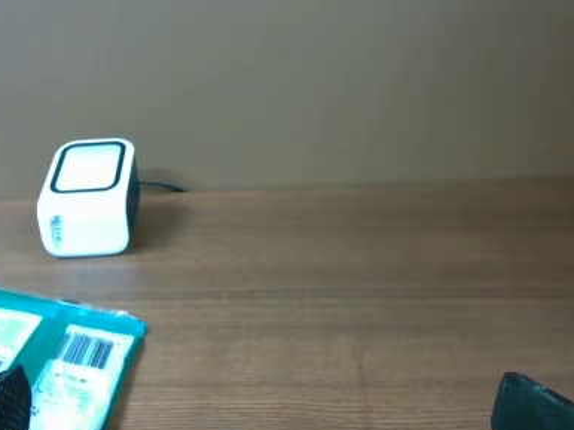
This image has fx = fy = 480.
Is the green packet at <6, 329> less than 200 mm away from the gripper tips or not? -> no
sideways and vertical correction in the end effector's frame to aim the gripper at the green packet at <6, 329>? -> 187 mm left; 147 mm down
